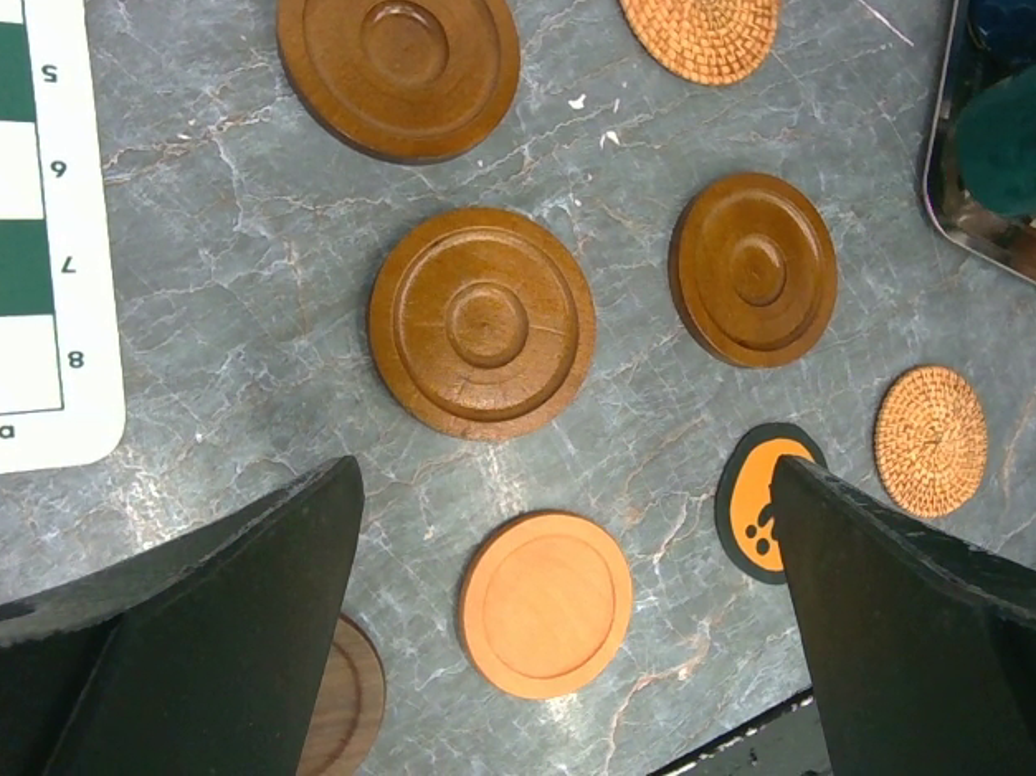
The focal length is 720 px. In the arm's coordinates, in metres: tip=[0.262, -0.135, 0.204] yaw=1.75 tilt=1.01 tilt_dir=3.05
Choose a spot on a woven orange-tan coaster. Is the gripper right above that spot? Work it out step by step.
Woven orange-tan coaster: at (701, 23)
Going straight down, the gripper lands at: (404, 451)
Gap right in the image ≈ 0.157 m
Gap up in the image ≈ 0.233 m
Image right, in the arm's axes = (cos(yaw), sin(yaw)) = (cos(1.75), sin(1.75)) = (-0.178, 0.984)
Image up, in the arm's axes = (-sin(yaw), cos(yaw)) = (-0.984, -0.178)
Move = gap right × image right + gap up × image up = 0.157 × (-0.178, 0.984) + 0.233 × (-0.984, -0.178) = (-0.257, 0.113) m
Goal = tip + move = (0.262, -0.135) + (-0.257, 0.113) = (0.005, -0.022) m
Distance to move = √((-0.257)² + 0.113²) = 0.281 m
Lined up (within 0.02 m)? 0.281 ≥ 0.02, so no
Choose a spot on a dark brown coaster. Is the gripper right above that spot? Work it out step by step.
Dark brown coaster: at (400, 50)
Going straight down, the gripper lands at: (404, 451)
Gap right in the image ≈ -0.006 m
Gap up in the image ≈ 0.183 m
Image right, in the arm's axes = (cos(yaw), sin(yaw)) = (cos(1.75), sin(1.75)) = (-0.178, 0.984)
Image up, in the arm's axes = (-sin(yaw), cos(yaw)) = (-0.984, -0.178)
Move = gap right × image right + gap up × image up = -0.006 × (-0.178, 0.984) + 0.183 × (-0.984, -0.178) = (-0.179, -0.038) m
Goal = tip + move = (0.262, -0.135) + (-0.179, -0.038) = (0.083, -0.173) m
Distance to move = √((-0.179)² + (-0.038)²) = 0.183 m
Lined up (within 0.02 m)? 0.183 ≥ 0.02, so no
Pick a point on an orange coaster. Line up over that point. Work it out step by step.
Orange coaster: at (546, 595)
Going straight down, the gripper lands at: (404, 451)
Gap right in the image ≈ 0.068 m
Gap up in the image ≈ -0.070 m
Image right, in the arm's axes = (cos(yaw), sin(yaw)) = (cos(1.75), sin(1.75)) = (-0.178, 0.984)
Image up, in the arm's axes = (-sin(yaw), cos(yaw)) = (-0.984, -0.178)
Move = gap right × image right + gap up × image up = 0.068 × (-0.178, 0.984) + (-0.070) × (-0.984, -0.178) = (0.057, 0.079) m
Goal = tip + move = (0.262, -0.135) + (0.057, 0.079) = (0.319, -0.056) m
Distance to move = √(0.057² + 0.079²) = 0.097 m
Lined up to begin with (within 0.02 m)? 0.097 ≥ 0.02, so no
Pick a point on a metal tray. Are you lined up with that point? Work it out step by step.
Metal tray: at (974, 230)
Going straight down, the gripper lands at: (404, 451)
Gap right in the image ≈ 0.375 m
Gap up in the image ≈ 0.142 m
Image right, in the arm's axes = (cos(yaw), sin(yaw)) = (cos(1.75), sin(1.75)) = (-0.178, 0.984)
Image up, in the arm's axes = (-sin(yaw), cos(yaw)) = (-0.984, -0.178)
Move = gap right × image right + gap up × image up = 0.375 × (-0.178, 0.984) + 0.142 × (-0.984, -0.178) = (-0.206, 0.344) m
Goal = tip + move = (0.262, -0.135) + (-0.206, 0.344) = (0.056, 0.209) m
Distance to move = √((-0.206)² + 0.344²) = 0.401 m
Lined up (within 0.02 m)? 0.401 ≥ 0.02, so no
